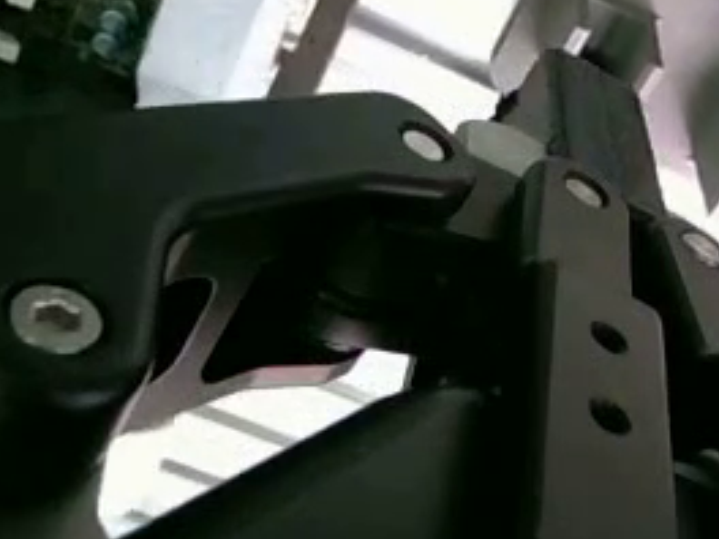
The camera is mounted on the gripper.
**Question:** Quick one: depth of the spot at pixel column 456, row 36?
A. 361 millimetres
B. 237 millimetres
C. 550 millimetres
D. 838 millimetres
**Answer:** A. 361 millimetres

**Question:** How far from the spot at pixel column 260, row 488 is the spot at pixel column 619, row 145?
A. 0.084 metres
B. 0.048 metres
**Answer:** A. 0.084 metres

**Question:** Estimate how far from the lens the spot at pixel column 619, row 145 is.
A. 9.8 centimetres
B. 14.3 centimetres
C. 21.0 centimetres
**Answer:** B. 14.3 centimetres

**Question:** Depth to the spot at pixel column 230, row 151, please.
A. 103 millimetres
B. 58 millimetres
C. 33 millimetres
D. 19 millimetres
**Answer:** A. 103 millimetres

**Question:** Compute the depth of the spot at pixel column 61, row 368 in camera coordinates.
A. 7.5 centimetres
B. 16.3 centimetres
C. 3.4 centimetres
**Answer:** A. 7.5 centimetres

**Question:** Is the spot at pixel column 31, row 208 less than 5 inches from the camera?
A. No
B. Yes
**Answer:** B. Yes

